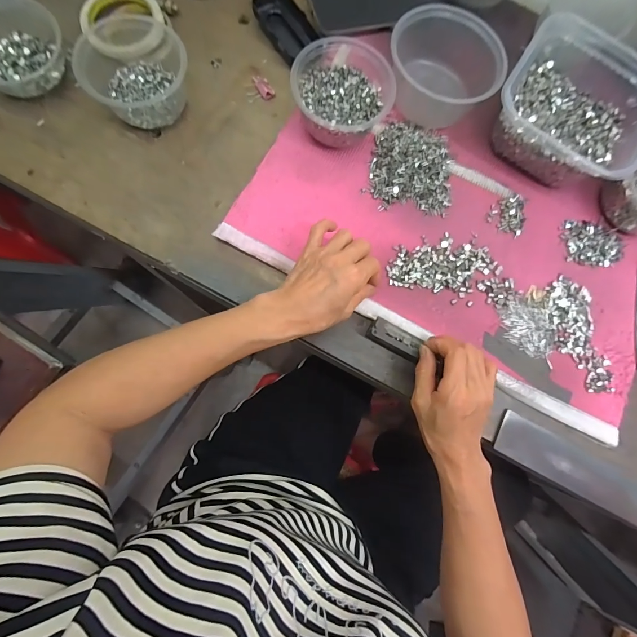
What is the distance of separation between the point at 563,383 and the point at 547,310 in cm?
8.8

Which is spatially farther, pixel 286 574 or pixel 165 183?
pixel 165 183

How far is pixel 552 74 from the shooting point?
430 millimetres

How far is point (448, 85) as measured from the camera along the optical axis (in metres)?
0.436

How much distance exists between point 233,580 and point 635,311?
532 millimetres

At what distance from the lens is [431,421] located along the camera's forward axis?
0.325 m

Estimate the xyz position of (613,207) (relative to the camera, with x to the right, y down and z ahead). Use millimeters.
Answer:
(368, -138, 416)

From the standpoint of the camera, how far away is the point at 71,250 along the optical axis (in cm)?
105.2

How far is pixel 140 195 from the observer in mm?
398

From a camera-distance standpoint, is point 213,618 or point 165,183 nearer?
point 213,618

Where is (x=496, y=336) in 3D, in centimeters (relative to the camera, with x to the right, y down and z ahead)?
(21.4, 2.2, 39.9)

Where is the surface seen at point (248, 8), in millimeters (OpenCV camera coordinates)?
(-96, -424, 455)

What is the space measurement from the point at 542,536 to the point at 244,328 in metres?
1.065

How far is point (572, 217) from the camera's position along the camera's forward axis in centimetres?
43.7

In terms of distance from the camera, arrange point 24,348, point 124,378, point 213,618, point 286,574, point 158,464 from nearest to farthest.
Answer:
point 213,618 → point 286,574 → point 124,378 → point 24,348 → point 158,464

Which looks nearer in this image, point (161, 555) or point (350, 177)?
point (161, 555)

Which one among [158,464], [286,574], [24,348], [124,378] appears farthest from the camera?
[158,464]

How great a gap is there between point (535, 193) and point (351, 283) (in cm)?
30.6

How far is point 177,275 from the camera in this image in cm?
39.4

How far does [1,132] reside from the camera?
1.300ft

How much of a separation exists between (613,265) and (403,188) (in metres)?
0.287

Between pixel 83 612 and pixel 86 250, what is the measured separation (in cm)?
115.5

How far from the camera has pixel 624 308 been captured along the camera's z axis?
42.1cm
